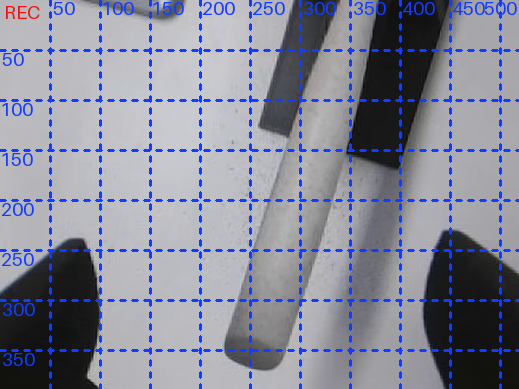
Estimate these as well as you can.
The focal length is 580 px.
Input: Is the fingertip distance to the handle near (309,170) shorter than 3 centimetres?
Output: No.
